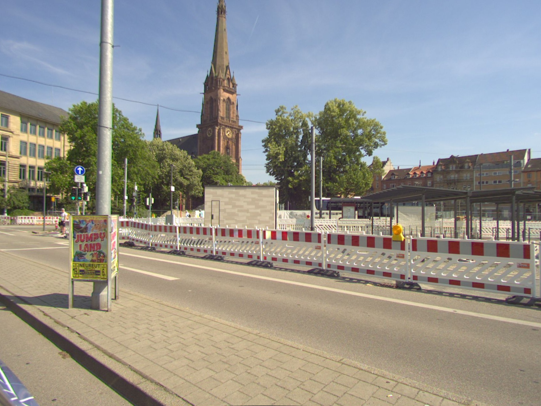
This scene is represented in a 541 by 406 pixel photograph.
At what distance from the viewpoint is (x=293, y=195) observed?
195ft

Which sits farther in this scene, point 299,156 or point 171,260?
point 299,156

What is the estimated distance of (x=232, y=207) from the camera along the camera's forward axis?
17404mm

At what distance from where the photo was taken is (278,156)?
180 ft

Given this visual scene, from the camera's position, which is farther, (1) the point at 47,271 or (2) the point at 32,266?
(2) the point at 32,266

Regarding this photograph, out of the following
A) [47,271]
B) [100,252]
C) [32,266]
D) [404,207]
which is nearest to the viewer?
[47,271]

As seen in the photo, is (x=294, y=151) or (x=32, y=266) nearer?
(x=32, y=266)

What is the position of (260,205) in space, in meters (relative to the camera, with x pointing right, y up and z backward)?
(-0.51, -0.15, -17.26)

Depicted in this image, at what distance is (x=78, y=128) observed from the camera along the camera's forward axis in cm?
5813

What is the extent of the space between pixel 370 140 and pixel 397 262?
1930 inches

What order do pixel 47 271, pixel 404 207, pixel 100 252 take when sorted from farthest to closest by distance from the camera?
pixel 404 207, pixel 100 252, pixel 47 271

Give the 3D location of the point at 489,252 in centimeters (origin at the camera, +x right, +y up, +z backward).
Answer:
(409, -90, -634)

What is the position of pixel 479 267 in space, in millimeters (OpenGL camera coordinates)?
(6942, -2067, -11284)

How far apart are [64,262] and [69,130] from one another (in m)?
54.8

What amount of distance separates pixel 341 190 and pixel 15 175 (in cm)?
5872

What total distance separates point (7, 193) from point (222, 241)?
48722mm

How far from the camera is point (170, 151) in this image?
67.7 metres

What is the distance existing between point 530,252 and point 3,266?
1135 cm

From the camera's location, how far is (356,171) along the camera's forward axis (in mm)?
54192

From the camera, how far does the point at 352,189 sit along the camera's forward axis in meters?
55.4

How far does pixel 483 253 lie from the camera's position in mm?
6409

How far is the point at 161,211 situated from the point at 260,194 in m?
58.1

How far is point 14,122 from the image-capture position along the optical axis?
61.4 metres
